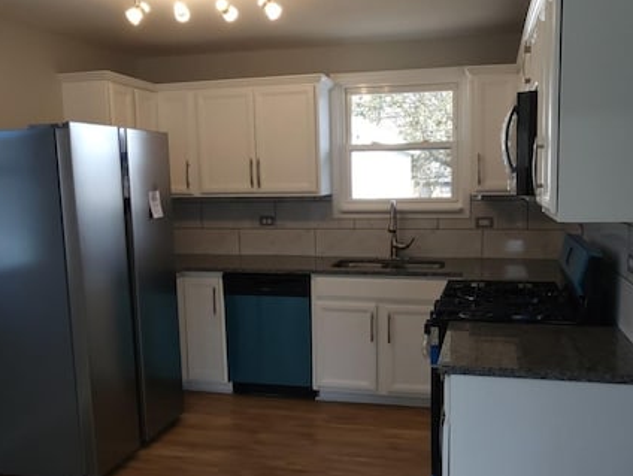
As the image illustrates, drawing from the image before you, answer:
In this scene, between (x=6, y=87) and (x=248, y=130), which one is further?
(x=248, y=130)

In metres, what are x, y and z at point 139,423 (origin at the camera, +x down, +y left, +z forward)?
(1.01, 0.96, 3.27)

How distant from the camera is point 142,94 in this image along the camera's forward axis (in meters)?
4.22

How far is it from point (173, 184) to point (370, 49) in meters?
1.68

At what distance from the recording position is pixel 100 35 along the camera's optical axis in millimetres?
3982

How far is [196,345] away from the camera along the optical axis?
4.10 m

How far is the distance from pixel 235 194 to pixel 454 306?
82.6 inches

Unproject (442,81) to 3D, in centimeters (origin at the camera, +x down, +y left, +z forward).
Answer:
(-104, -84, 404)

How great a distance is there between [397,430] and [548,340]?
5.40 ft

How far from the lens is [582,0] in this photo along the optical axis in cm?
165

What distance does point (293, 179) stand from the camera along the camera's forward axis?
412 centimetres

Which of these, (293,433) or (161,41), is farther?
(161,41)

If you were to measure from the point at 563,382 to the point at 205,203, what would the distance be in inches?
133

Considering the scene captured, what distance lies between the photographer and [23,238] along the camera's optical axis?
2.82 meters

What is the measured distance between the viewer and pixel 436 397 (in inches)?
96.8

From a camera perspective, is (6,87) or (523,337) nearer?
(523,337)

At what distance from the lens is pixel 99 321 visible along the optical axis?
115 inches

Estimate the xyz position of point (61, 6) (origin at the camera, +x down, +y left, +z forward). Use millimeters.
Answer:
(-1226, 1351, 3282)

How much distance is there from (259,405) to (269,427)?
37cm

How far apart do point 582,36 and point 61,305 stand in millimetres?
2377

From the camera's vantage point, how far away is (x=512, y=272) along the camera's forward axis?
3616mm

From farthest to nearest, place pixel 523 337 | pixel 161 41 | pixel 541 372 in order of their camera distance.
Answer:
pixel 161 41
pixel 523 337
pixel 541 372

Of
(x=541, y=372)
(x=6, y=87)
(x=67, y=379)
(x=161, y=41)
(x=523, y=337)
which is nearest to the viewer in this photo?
(x=541, y=372)
